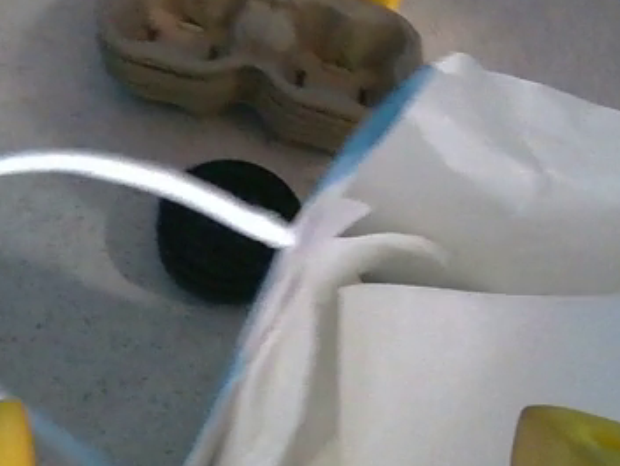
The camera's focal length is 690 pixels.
How far to the side of the end effector does the bag near (543, 352) lie?
A: right: 3.5 inches
B: left: 3.5 inches
A
Measured only along the gripper's pointing direction, how far away from the fingertips is the bag near (543, 352)?
A: 4.3 inches
B: 2.3 inches
C: 1.2 inches
A
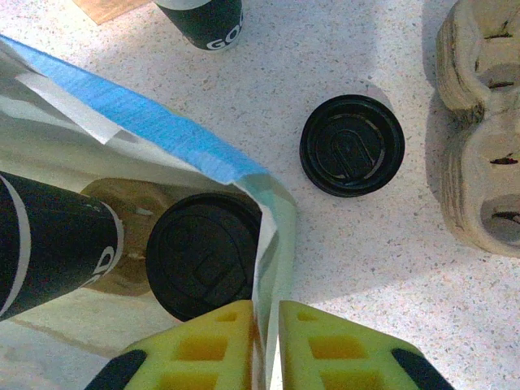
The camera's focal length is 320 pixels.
How far to the side of the end effector does the pulp carrier near (479, 122) lie?
A: right: 6.3 inches
B: left: 6.3 inches
A
Measured only along the gripper's pointing direction, how far away from the fingertips is the pulp carrier near (479, 122)?
A: 6.7 inches
B: 13.3 inches
C: 3.3 inches
A
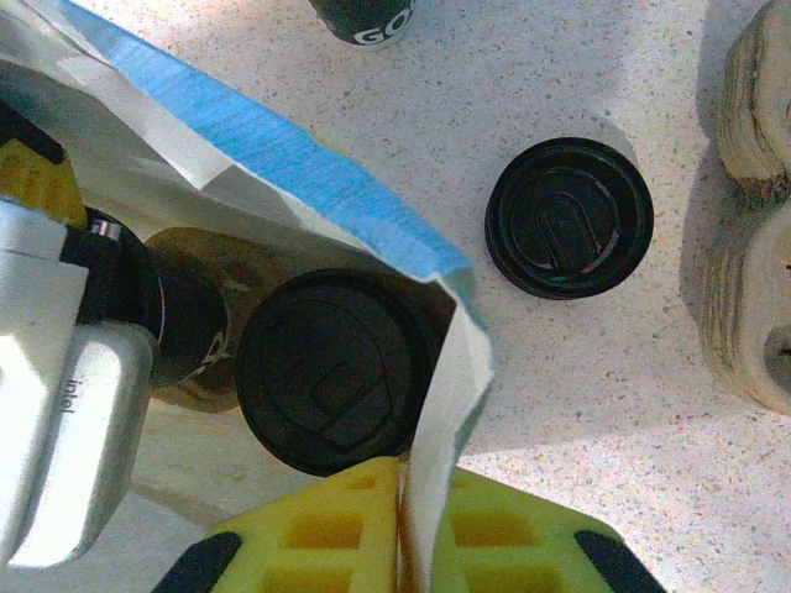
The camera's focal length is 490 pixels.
How far to the side of the end effector does the lidded cup near (328, 372) lie?
A: left: 1.2 inches
B: right: 1.2 inches
A
Measured only along the gripper's pointing direction, how far away from the fingertips is the dark cup near (365, 19)?
A: 48.7 inches
B: 10.3 inches
C: 22.3 inches
D: 106.0 inches
B
